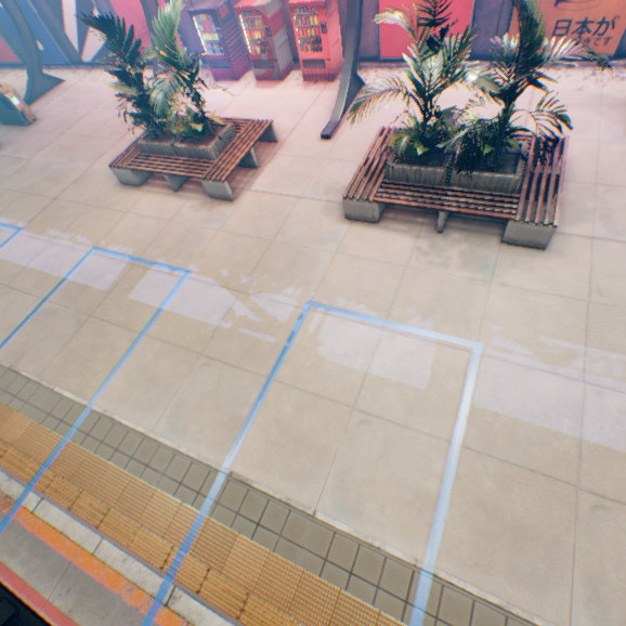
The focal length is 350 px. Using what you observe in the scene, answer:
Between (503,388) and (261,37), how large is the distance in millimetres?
12641

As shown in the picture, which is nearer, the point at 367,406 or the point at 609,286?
the point at 367,406

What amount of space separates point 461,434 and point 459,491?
743 mm

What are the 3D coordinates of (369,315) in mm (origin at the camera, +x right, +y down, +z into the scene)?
(1036, 59, 6232)

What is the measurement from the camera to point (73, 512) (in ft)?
17.3

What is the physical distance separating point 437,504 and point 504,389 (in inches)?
76.5

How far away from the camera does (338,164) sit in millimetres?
8971

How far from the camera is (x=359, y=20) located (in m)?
9.66

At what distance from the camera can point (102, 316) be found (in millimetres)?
7482

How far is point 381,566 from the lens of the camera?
4178 mm

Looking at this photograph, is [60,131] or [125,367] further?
[60,131]

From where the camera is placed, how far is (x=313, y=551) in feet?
14.5

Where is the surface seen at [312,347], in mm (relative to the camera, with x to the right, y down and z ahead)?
(0, 611, 6092)

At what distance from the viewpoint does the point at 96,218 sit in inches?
379

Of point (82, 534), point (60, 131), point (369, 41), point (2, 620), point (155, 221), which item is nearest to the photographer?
point (82, 534)

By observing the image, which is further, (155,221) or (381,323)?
(155,221)

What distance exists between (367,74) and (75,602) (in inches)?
564

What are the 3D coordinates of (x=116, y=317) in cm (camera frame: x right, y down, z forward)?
(-412, 12, 739)

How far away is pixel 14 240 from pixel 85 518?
8282 millimetres

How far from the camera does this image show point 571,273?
5938 millimetres

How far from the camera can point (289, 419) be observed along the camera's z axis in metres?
5.43

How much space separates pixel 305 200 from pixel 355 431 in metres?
5.57

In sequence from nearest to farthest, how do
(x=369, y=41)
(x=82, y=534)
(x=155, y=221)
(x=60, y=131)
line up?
(x=82, y=534) < (x=155, y=221) < (x=369, y=41) < (x=60, y=131)
